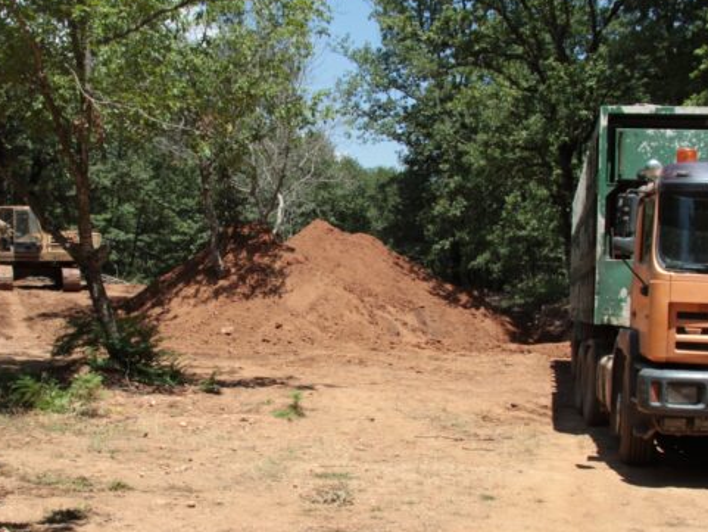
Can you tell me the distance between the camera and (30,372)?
14.9 m

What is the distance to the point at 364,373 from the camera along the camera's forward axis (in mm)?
18126

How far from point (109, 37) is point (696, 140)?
7768 mm

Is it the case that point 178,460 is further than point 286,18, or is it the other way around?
point 286,18

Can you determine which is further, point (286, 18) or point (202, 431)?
point (286, 18)

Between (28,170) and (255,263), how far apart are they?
2368 cm

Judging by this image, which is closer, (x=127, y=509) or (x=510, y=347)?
(x=127, y=509)

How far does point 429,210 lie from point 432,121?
8.25 m

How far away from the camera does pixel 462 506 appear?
27.6 ft

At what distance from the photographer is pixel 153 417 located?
40.8 ft

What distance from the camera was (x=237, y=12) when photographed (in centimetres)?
1543

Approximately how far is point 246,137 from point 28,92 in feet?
26.0

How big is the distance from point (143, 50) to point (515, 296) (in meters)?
28.1

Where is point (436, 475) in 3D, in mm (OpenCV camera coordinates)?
(788, 2005, 9691)

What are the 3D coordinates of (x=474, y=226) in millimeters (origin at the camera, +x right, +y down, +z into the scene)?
(4536, -1485, 38448)

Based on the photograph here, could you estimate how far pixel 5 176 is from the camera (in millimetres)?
14734

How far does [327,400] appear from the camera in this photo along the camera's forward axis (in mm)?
14666

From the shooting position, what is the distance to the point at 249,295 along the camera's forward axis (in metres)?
23.8

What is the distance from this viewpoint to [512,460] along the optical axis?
10.6 meters

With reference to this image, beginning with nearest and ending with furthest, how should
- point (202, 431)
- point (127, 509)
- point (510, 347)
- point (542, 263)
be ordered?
point (127, 509) → point (202, 431) → point (510, 347) → point (542, 263)

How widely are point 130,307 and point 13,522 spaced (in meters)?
19.0

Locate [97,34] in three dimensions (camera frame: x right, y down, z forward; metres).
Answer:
(-3.43, -3.09, 13.63)

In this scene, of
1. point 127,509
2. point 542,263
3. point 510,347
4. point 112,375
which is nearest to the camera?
point 127,509
